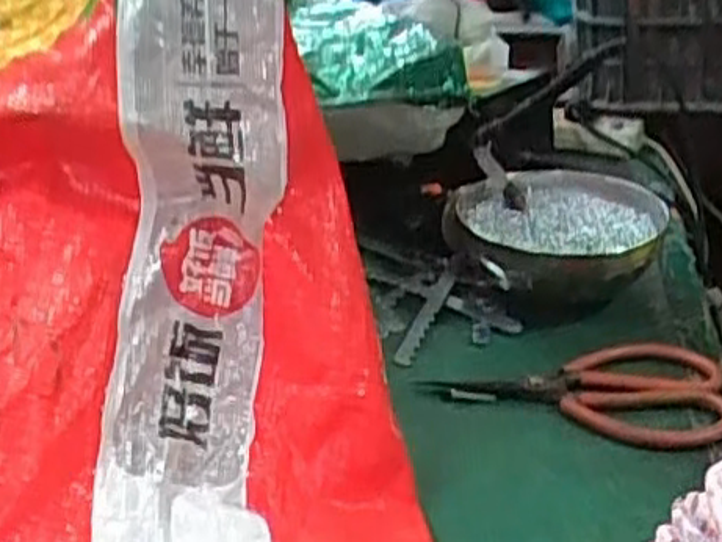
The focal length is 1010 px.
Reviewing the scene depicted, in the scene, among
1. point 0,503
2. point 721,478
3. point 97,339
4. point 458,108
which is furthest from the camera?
point 458,108

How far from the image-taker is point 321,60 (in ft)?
2.120

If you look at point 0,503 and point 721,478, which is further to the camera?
point 0,503

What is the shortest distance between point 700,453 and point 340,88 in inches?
12.39

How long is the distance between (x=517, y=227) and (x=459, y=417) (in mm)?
166

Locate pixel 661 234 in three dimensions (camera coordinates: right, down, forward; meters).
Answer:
(0.214, -0.026, 0.713)

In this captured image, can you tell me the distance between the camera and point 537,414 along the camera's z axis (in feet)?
1.978

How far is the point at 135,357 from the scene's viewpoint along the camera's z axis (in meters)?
0.490

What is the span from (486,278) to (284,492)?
24.4cm

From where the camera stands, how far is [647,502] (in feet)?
1.760

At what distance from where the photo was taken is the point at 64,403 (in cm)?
46.4

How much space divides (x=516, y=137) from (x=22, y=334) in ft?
1.389

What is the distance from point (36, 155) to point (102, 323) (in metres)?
0.084

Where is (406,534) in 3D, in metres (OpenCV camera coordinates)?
(0.022, 0.130, 0.500)

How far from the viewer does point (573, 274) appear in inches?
25.63

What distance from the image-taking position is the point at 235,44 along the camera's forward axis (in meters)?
0.446

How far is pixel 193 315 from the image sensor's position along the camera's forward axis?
0.511 metres

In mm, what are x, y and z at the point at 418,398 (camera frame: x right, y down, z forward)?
(36, 78, 619)

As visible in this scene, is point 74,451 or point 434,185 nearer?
point 74,451

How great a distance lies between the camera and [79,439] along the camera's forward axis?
0.466 meters

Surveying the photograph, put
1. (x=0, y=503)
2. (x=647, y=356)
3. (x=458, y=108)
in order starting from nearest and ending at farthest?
(x=0, y=503) < (x=647, y=356) < (x=458, y=108)

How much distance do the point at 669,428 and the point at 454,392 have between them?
130 millimetres

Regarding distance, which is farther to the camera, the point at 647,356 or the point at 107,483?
the point at 647,356
